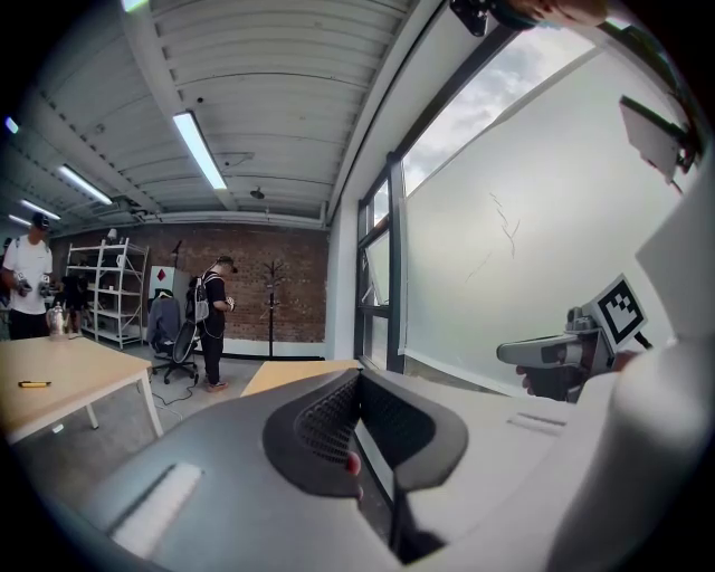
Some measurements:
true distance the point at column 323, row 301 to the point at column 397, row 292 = 2.15 metres.
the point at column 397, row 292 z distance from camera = 1.26 metres.
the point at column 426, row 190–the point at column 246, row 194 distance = 2.95 metres.
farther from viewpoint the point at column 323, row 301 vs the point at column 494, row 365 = The point at column 323, row 301.
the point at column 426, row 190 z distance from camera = 1.08 metres.
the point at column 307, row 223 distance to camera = 2.88 metres.
